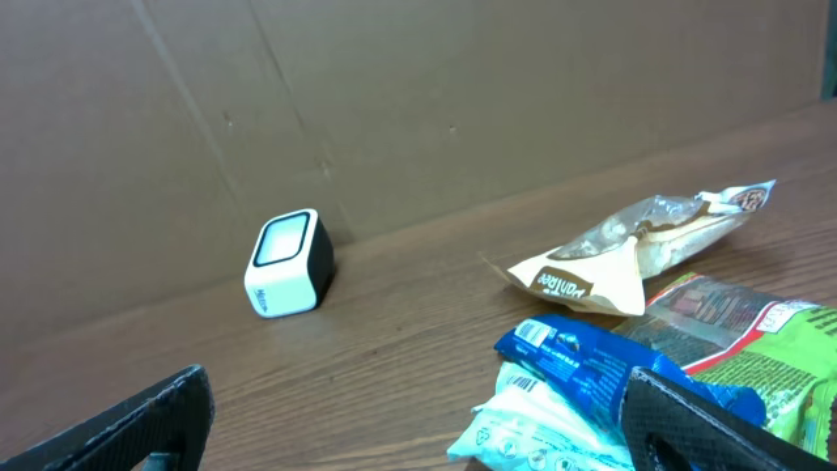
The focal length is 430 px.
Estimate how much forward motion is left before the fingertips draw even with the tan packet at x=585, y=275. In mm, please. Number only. 223
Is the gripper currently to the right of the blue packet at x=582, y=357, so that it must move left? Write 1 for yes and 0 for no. 0
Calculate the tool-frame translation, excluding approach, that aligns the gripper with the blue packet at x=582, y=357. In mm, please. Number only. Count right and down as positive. [100, 102]
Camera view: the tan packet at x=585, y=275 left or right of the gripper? right
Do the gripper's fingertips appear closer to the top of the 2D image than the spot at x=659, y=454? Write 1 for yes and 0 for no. 1
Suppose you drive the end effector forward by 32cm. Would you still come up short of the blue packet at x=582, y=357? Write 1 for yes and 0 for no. 0
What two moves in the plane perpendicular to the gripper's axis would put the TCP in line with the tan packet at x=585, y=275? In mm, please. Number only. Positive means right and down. [135, 99]
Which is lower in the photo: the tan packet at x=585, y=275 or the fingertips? the fingertips
